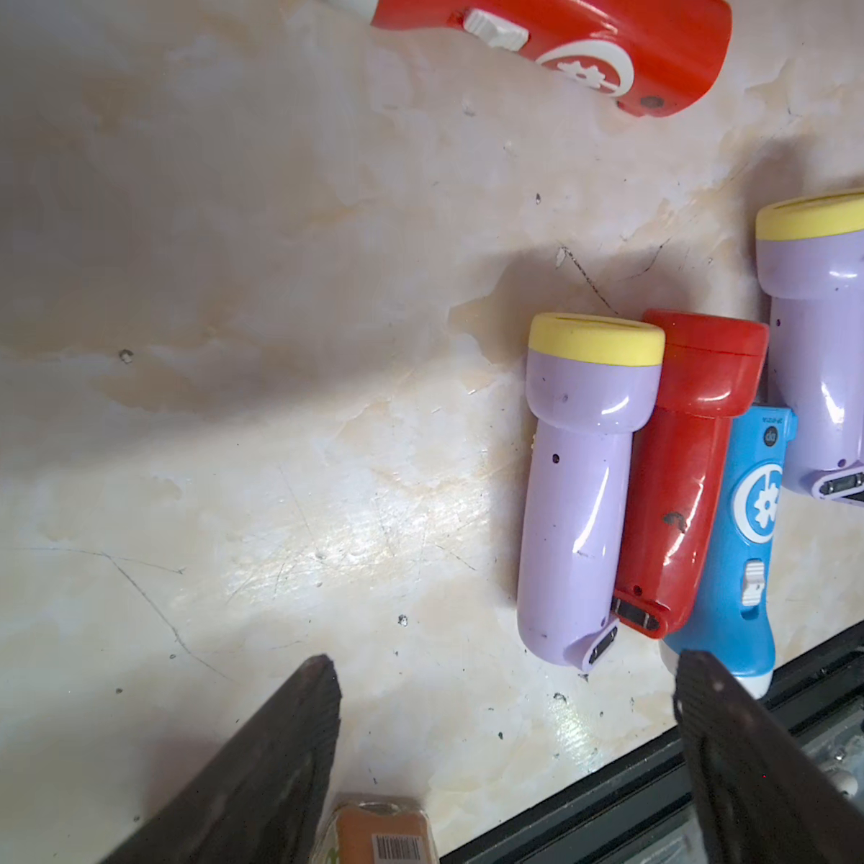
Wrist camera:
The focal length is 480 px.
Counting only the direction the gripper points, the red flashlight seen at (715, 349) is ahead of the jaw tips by 95 millimetres.
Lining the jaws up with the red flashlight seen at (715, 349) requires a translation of 73 millimetres right and 32 millimetres up.
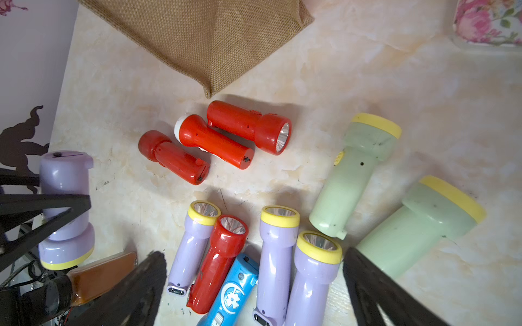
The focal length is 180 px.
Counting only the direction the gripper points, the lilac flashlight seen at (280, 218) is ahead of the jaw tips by 89 millimetres.
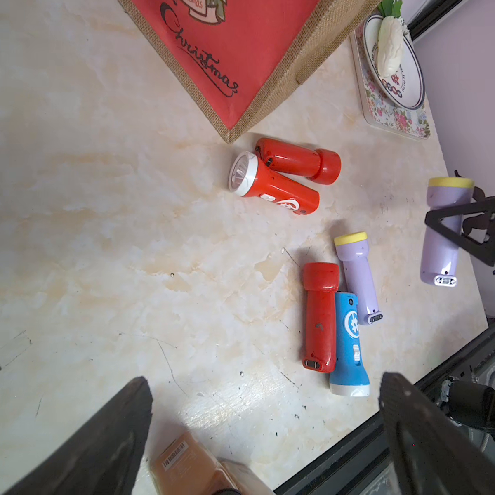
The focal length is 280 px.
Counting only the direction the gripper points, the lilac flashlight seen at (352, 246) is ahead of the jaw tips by 271 millimetres.
